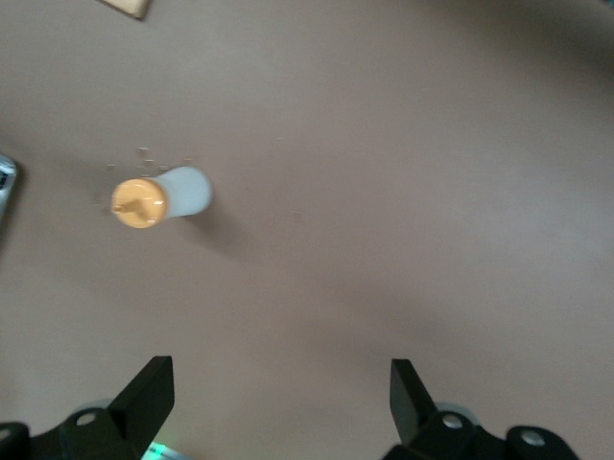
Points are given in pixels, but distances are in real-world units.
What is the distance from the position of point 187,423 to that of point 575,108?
0.772 metres

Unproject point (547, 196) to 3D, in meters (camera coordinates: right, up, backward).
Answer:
(0.350, 0.051, -0.541)

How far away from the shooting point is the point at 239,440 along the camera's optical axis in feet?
2.063

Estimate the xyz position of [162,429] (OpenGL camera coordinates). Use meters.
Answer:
(-0.250, -0.339, -0.628)

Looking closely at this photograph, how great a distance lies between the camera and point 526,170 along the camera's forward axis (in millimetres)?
534

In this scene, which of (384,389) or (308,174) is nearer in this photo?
(308,174)

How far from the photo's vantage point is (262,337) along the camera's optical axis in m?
0.591

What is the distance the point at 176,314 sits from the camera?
23.12 inches

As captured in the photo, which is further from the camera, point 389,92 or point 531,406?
point 531,406

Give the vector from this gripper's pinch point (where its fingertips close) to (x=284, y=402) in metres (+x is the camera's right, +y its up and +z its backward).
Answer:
(-0.030, -0.225, -0.449)

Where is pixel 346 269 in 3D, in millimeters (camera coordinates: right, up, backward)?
(57, -58, -567)

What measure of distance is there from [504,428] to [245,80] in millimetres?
689

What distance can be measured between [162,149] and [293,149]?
19.0 cm

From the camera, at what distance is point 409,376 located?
0.131m

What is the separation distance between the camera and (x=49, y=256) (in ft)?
1.879

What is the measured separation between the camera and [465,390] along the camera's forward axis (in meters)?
0.602

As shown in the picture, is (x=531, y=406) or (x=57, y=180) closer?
(x=57, y=180)

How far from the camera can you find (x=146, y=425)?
12.7 centimetres

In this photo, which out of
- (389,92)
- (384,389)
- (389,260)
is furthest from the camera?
(384,389)

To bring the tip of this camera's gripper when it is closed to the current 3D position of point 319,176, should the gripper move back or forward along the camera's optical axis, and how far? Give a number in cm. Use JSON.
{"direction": "forward", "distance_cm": 37.7}

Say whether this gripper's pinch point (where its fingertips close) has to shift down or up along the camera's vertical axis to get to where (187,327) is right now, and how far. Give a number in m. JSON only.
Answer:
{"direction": "down", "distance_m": 0.093}

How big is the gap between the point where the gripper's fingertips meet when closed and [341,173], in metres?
0.407

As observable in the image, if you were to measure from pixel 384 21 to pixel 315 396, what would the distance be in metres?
0.574

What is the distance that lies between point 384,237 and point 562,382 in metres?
0.385

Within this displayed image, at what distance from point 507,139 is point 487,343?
0.316 meters

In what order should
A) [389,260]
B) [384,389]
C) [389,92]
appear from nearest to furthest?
[389,92], [389,260], [384,389]

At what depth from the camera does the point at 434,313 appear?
57.8cm
